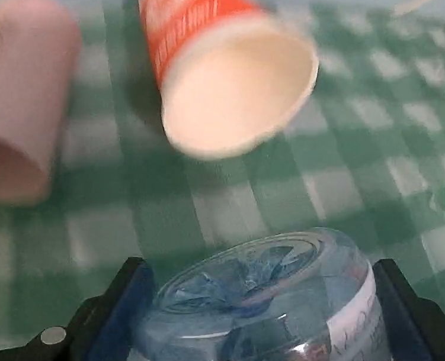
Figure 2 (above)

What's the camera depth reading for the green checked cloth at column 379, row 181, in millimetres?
235 mm
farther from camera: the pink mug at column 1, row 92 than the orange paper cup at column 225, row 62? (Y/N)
N
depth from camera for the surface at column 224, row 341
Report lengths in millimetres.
72 mm
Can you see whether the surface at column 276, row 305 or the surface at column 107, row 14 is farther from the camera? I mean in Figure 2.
The surface at column 107, row 14
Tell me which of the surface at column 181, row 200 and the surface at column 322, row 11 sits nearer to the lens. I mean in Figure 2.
The surface at column 181, row 200
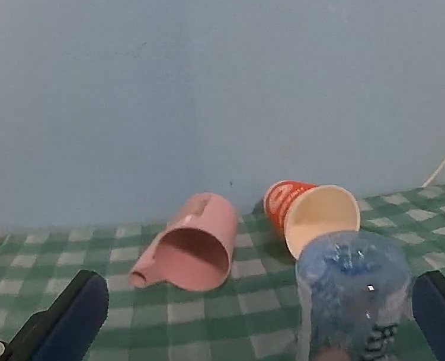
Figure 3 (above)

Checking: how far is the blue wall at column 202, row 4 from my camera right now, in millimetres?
407 mm
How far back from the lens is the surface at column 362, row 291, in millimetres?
179 mm
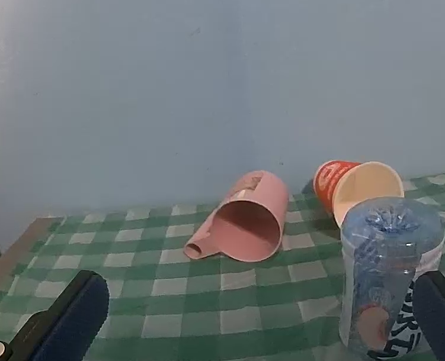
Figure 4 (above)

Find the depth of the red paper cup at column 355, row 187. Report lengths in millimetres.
387 mm
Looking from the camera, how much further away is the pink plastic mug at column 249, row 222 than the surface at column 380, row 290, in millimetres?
216 mm
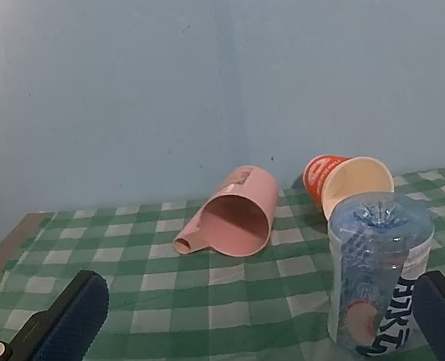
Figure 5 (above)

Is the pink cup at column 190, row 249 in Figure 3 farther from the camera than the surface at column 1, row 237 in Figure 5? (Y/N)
N
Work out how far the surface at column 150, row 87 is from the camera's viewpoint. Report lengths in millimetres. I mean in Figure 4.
476 mm
